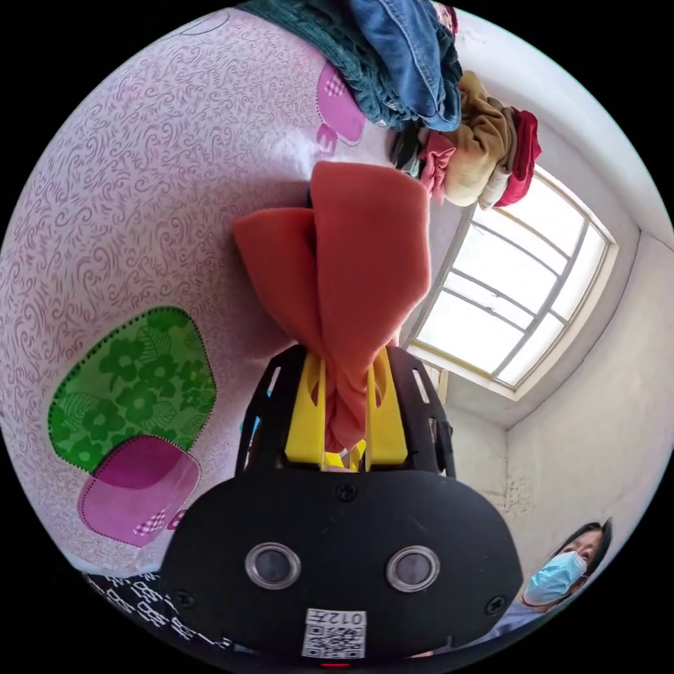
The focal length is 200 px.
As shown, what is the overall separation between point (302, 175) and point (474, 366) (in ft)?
10.880

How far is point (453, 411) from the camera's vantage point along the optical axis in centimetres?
286.7

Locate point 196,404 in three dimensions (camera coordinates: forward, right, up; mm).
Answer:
(152, -133, -57)

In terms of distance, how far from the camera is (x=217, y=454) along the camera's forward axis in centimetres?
20.8

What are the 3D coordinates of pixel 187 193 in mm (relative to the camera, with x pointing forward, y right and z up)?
(71, -84, 83)

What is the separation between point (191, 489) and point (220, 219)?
0.927 ft

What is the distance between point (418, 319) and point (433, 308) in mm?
341

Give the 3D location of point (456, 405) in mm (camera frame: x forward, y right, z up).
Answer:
(2897, 1991, -1061)

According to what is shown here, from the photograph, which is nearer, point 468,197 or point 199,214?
point 199,214

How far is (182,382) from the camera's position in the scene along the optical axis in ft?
0.417

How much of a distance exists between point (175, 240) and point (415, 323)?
2.552 meters

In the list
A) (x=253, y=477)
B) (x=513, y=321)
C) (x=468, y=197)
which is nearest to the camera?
(x=253, y=477)

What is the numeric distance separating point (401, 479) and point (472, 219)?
2.421 metres

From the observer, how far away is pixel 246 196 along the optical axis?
11.0 cm

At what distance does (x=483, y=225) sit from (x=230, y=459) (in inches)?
101.47

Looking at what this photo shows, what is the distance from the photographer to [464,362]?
2.656m

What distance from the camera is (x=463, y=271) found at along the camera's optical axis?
2.009 m

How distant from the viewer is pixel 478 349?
8.278ft

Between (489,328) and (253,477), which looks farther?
(489,328)

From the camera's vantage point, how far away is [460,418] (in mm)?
2768

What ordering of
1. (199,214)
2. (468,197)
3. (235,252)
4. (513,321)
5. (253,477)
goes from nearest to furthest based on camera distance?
1. (253,477)
2. (199,214)
3. (235,252)
4. (468,197)
5. (513,321)

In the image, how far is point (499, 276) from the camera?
1861 millimetres

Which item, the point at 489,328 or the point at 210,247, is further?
the point at 489,328
